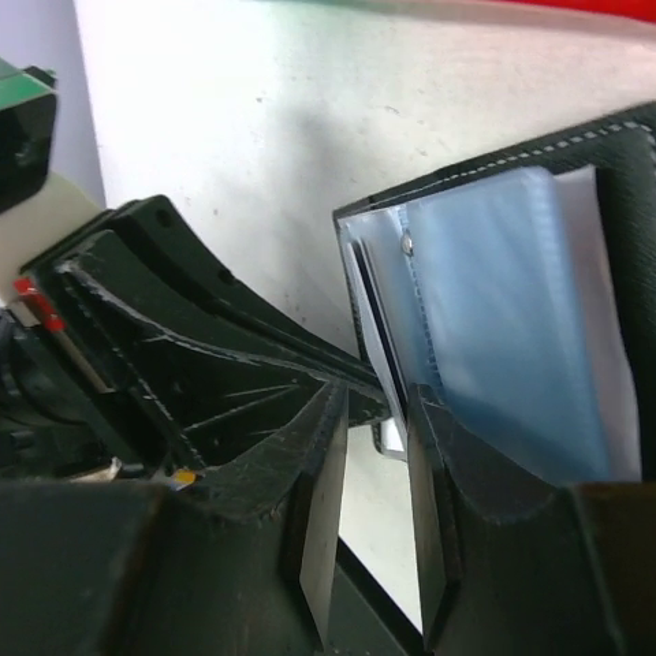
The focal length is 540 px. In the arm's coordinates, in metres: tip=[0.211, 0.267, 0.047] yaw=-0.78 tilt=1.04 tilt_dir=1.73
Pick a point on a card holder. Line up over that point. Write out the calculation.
Card holder: at (633, 146)
Where the gripper would land: (484, 359)
Error right in the image ≈ 0.051 m
Error up in the image ≈ 0.066 m
Image right, in the arm's axes = (cos(yaw), sin(yaw)) = (cos(-0.78), sin(-0.78)) = (0.711, -0.703)
Image up, in the arm's axes = (-sin(yaw), cos(yaw)) = (0.703, 0.711)
Move = error right · image right + error up · image up = 0.051 · (0.711, -0.703) + 0.066 · (0.703, 0.711) = (0.083, 0.011) m
Goal = tip + move = (0.211, 0.267) + (0.083, 0.011) = (0.294, 0.278) m
Distance to move = √(0.083² + 0.011²) = 0.084 m
Lined up to begin with (within 0.02 m)? 0.084 ≥ 0.02, so no
